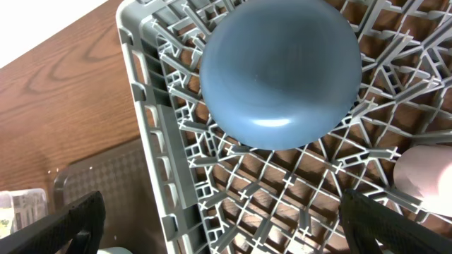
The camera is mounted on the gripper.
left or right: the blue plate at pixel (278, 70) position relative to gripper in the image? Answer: Right
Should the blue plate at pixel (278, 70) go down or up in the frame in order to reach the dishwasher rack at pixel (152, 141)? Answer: Down
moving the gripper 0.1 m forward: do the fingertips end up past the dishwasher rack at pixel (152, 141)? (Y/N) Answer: N
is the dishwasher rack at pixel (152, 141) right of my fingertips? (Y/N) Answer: N
